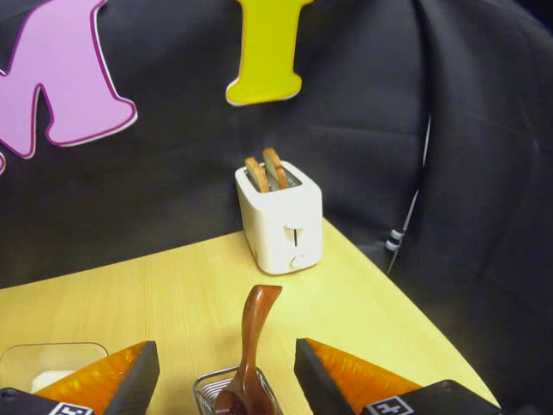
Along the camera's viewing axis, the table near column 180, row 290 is 18.4 inches out.
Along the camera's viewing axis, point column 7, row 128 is 9.8 inches out.
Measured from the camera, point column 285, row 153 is 23.2 inches away.
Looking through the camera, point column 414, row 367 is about 11.1 inches away.
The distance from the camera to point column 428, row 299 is 23.9 inches.
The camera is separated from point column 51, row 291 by 17.7 inches.
